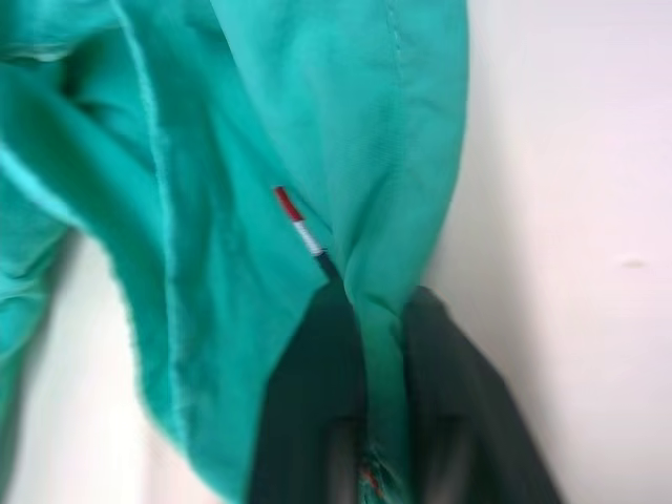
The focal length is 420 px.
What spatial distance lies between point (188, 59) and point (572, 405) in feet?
0.426

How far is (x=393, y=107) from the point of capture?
0.090 meters

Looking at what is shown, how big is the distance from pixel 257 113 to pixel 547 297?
3.29 inches

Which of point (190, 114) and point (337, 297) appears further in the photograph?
point (190, 114)

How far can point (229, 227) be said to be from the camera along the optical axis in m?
0.109

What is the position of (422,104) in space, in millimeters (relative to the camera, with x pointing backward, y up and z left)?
(-90, 33, -19)

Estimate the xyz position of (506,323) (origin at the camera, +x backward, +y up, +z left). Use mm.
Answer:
(-97, -16, -40)

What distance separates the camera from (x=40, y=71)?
125mm

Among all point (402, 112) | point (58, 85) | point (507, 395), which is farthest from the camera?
point (58, 85)

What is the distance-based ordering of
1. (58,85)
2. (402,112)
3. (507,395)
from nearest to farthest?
(507,395) < (402,112) < (58,85)

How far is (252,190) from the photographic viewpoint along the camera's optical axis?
11.0 centimetres

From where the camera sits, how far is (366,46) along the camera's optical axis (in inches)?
3.62

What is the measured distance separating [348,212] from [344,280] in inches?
0.65

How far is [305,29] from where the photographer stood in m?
0.096

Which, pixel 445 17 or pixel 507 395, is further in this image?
pixel 445 17

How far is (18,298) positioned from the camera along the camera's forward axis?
0.488ft

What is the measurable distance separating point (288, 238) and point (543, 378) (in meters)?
0.068

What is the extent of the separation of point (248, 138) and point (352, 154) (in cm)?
3.4

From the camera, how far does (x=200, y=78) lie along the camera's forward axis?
0.113 meters

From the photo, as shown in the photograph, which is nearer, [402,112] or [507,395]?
[507,395]

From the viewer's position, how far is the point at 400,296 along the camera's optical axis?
0.258 ft

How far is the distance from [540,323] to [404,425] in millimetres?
46

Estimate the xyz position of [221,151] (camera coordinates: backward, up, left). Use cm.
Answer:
(-11.3, 2.8, 3.1)
